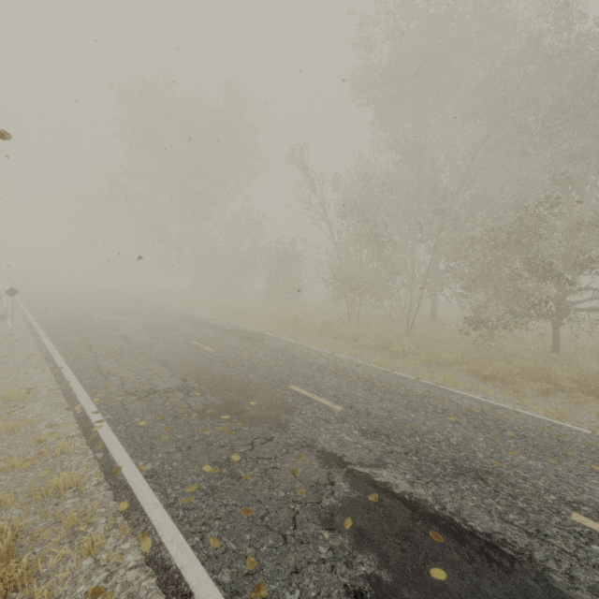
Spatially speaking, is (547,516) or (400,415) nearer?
(547,516)

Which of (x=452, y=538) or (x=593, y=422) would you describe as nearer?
(x=452, y=538)

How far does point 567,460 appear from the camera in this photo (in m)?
4.87

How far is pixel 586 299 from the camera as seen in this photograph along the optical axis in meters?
12.5

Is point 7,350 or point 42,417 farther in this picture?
point 7,350

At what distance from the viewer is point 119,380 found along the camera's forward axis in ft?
22.7

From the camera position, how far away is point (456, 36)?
14.8m

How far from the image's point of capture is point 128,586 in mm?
2762

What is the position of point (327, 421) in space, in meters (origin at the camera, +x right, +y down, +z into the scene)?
(0.51, 2.26, 5.55)

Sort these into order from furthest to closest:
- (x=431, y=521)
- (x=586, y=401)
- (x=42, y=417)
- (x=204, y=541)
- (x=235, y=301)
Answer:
(x=235, y=301) → (x=586, y=401) → (x=42, y=417) → (x=431, y=521) → (x=204, y=541)

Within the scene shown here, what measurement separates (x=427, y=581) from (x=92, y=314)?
15851 mm

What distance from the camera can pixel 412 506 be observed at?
12.0ft

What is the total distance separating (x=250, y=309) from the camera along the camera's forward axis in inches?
760

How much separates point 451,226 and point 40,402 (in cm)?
1673

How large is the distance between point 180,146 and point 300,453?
87.5ft

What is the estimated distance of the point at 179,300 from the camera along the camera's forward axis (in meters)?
23.3

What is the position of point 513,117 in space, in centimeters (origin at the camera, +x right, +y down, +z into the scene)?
(764, -650, 1070)

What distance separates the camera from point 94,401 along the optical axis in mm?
5918

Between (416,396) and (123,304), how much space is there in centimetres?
1711

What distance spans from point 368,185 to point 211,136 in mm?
16533

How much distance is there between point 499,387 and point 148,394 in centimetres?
948

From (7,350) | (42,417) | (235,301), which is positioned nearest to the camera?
(42,417)

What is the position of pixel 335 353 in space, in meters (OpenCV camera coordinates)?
(1.33, 1.99, 11.07)
